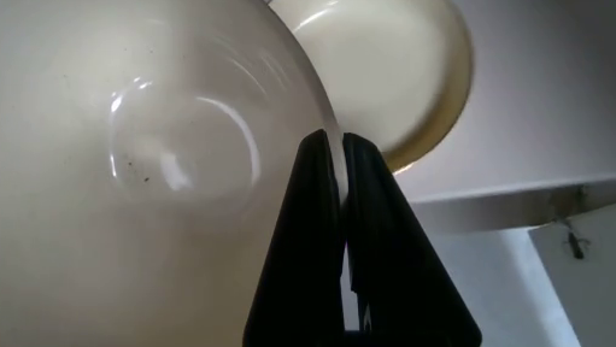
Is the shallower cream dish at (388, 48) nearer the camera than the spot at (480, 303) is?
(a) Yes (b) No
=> a
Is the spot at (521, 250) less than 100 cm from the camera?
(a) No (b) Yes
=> b
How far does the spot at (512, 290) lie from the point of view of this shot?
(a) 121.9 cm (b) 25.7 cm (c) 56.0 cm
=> c
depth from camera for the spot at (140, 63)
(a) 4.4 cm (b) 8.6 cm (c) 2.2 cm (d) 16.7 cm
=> d
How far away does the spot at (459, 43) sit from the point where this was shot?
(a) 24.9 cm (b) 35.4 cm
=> a
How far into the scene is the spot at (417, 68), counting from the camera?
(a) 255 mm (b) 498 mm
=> a
